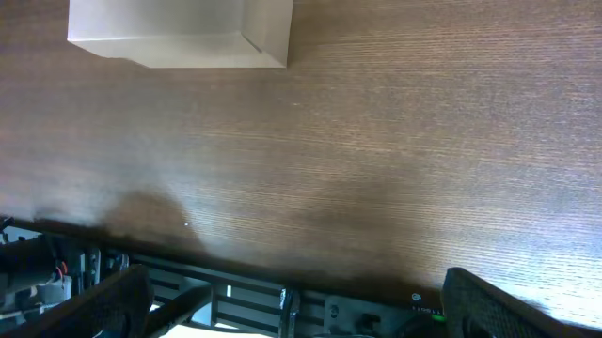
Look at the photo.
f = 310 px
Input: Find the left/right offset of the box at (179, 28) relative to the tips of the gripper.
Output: 101 millimeters to the left.
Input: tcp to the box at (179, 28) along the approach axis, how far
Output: About 207 millimeters.
